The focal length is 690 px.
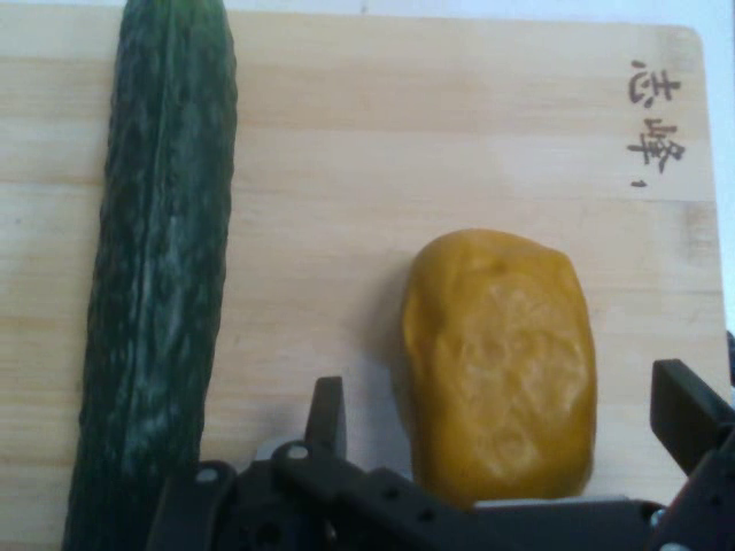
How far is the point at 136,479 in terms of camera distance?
19.8 centimetres

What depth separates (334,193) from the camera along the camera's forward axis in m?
0.253

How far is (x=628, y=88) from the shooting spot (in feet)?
0.864

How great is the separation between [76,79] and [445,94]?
0.447 ft

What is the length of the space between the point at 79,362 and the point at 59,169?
0.230 feet

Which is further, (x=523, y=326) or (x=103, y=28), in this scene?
(x=103, y=28)

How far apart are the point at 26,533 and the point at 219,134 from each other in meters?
0.145

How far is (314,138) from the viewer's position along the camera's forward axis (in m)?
0.257

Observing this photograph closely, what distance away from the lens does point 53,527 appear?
22.9 centimetres

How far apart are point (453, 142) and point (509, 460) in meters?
0.122

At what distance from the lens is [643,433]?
24.1 cm

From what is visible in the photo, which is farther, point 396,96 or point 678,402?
point 396,96

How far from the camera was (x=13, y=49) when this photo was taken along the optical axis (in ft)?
0.852

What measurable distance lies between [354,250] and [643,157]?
11.2 cm

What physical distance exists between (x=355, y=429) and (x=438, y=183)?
0.307 ft

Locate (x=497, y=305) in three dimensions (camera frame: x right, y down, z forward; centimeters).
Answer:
(3.7, 0.9, 19.9)

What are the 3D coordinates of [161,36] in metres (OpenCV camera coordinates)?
(-0.065, -0.076, 0.222)

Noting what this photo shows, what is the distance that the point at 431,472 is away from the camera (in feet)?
0.631

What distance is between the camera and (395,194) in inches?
10.00

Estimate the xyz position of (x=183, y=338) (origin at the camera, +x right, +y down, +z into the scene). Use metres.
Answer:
(-0.056, 0.019, 0.210)
